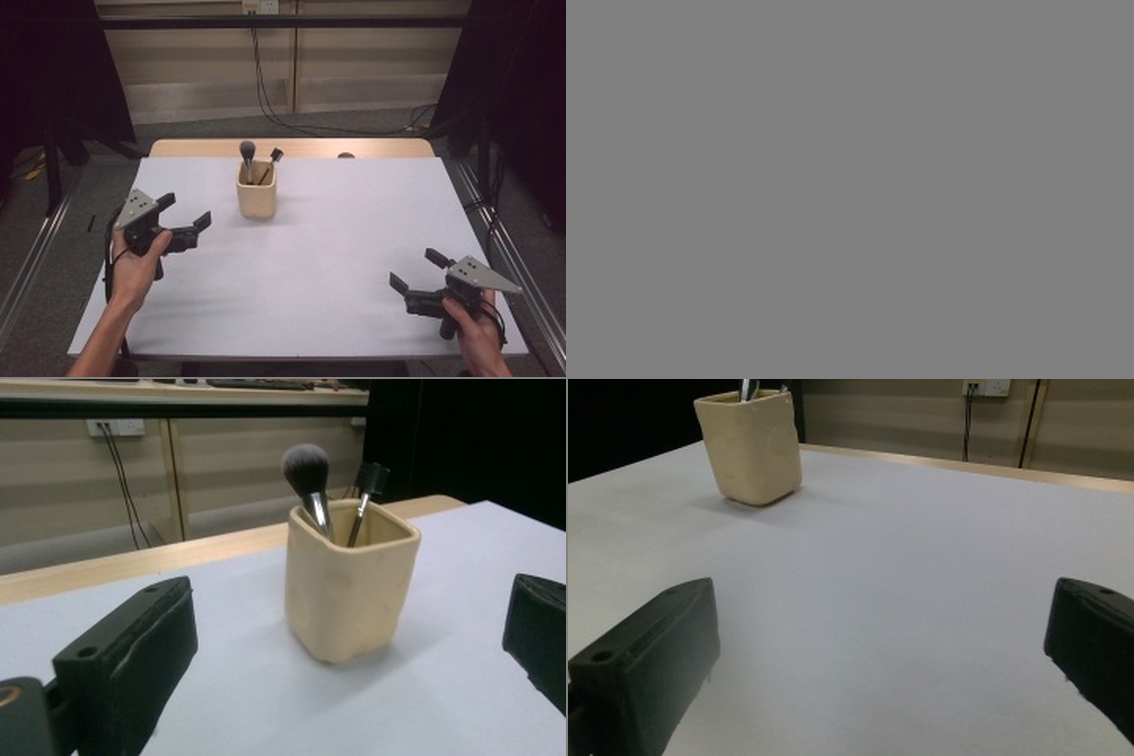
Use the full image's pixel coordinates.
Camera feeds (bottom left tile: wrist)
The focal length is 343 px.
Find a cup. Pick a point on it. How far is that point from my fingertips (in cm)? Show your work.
Where the fingertips would meet: at (345, 590), depth ≈ 11.4 cm
Cup: at (348, 592), depth ≈ 23.0 cm
Ahead = object depth - fingertip depth = 23.0 - 11.4 = 11.6 cm
Right of the fingertips ≈ 1.2 cm
Down from the fingertips ≈ 0.9 cm
Distance = √(ahead² + right² + down²) = √(11.6² + 1.2² + 0.9²) = 11.7 cm
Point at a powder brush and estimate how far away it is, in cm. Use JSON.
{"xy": [308, 474], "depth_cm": 24.5}
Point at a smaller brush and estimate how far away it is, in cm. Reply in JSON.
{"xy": [372, 481], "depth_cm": 28.6}
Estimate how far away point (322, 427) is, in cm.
169.5
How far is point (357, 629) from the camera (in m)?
0.258
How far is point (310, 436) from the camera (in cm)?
167.6
